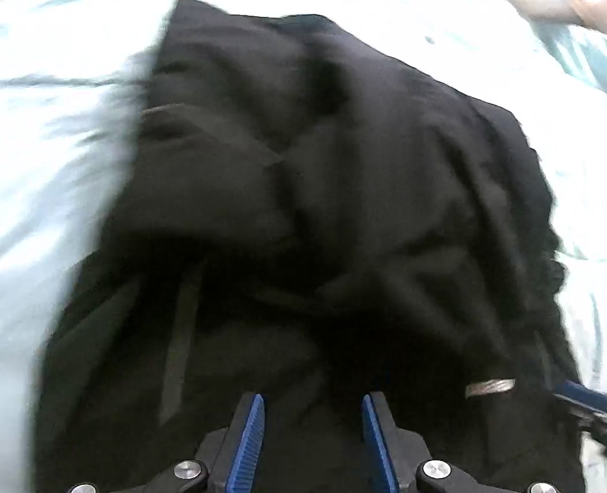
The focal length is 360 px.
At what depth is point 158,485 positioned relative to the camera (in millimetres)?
66

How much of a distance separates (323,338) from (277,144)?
132mm

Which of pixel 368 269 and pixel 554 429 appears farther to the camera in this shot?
pixel 554 429

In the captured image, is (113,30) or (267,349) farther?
(113,30)

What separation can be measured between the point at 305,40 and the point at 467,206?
196 millimetres

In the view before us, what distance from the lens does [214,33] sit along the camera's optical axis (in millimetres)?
258

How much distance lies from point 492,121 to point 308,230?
0.790 feet

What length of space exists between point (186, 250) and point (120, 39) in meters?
0.22

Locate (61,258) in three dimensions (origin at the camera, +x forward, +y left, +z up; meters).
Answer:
(0.184, 0.148, -0.001)

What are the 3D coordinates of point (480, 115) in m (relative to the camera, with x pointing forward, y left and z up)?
(0.304, -0.168, 0.135)

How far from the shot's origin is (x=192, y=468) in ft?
0.24

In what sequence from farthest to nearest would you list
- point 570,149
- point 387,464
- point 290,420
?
point 570,149, point 290,420, point 387,464

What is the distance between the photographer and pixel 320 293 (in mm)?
211

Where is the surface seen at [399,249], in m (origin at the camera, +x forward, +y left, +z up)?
(0.205, -0.056, -0.001)

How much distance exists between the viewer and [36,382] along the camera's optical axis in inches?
5.90

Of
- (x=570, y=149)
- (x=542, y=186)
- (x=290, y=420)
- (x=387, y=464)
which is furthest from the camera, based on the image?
(x=570, y=149)

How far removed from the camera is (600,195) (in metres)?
0.48

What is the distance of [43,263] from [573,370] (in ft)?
1.72

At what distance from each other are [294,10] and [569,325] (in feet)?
1.74

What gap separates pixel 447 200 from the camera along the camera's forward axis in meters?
0.23

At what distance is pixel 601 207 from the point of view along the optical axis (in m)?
0.47

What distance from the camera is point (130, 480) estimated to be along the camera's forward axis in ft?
0.48
